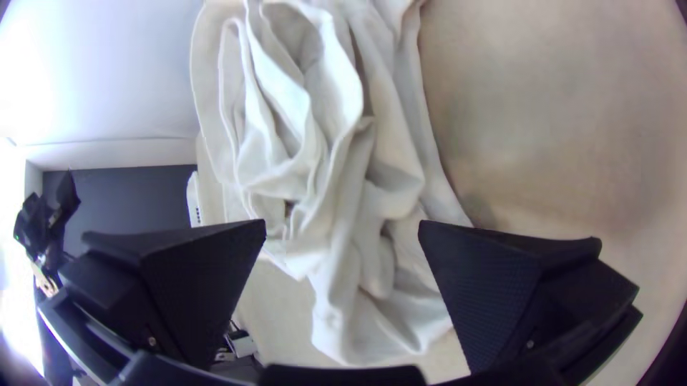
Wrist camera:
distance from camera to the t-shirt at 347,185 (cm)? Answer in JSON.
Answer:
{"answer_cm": 11.6}
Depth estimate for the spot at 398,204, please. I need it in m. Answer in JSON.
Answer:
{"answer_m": 0.122}
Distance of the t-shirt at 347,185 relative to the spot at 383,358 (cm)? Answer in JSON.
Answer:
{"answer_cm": 11.3}
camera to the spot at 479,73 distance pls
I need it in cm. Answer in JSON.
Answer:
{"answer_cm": 11.2}
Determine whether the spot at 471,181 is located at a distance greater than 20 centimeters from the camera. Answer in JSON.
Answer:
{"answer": false}
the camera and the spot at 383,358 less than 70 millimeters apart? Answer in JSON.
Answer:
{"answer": false}
